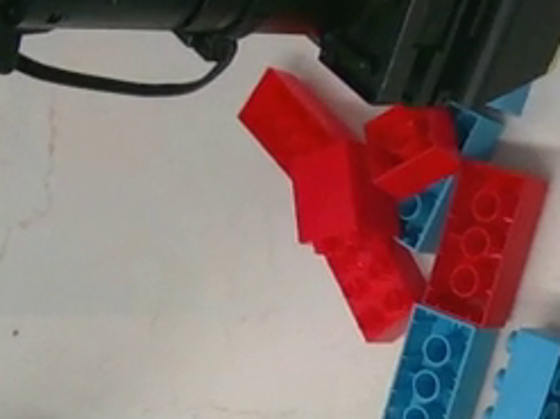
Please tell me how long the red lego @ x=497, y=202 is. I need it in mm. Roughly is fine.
62 mm.
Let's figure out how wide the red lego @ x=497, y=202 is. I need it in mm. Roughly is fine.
35 mm.
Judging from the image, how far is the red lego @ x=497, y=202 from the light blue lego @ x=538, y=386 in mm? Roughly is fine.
76 mm.
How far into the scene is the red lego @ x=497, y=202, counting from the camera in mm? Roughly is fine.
359 mm.
